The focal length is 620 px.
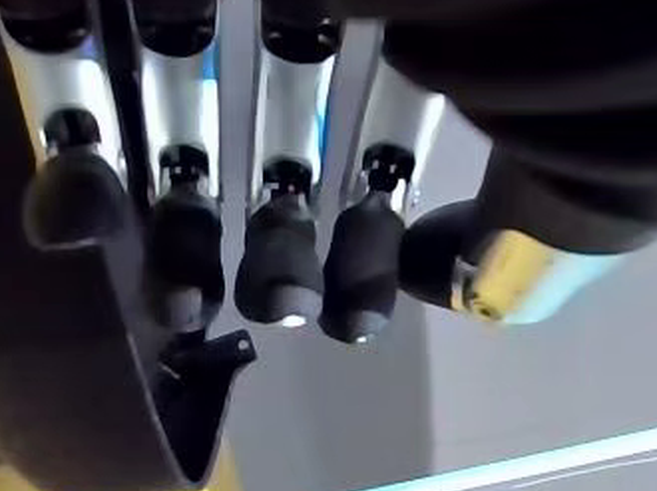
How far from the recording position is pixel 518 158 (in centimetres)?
7.5

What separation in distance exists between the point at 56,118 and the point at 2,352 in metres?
0.058

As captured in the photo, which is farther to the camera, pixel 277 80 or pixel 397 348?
pixel 397 348

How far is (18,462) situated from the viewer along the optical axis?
0.440ft

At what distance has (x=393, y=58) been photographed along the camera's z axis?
0.220 feet

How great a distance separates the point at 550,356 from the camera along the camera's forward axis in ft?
2.906

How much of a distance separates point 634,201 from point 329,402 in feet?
2.679

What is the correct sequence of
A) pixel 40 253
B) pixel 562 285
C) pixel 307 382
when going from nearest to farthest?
pixel 562 285
pixel 40 253
pixel 307 382

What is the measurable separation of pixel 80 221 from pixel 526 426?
2.965ft

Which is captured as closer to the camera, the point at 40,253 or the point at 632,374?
the point at 40,253

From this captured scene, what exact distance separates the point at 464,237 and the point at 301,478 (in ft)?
2.770

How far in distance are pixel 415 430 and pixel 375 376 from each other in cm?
10.1

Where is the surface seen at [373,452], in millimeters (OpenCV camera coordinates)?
(66, 297, 877)

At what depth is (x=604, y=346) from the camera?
0.894 meters

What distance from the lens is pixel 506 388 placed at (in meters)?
0.886

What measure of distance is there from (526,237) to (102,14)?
0.065 meters

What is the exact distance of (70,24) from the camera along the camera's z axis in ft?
0.279

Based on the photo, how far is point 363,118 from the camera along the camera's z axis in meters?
0.106

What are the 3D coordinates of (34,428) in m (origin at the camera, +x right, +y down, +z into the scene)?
(-0.066, 0.041, 0.129)

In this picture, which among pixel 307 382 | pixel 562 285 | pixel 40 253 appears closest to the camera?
pixel 562 285

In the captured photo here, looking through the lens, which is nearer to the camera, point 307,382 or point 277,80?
point 277,80

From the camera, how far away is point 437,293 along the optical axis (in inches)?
4.24

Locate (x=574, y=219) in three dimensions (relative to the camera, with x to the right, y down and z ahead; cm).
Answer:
(2.9, -0.2, 8.1)
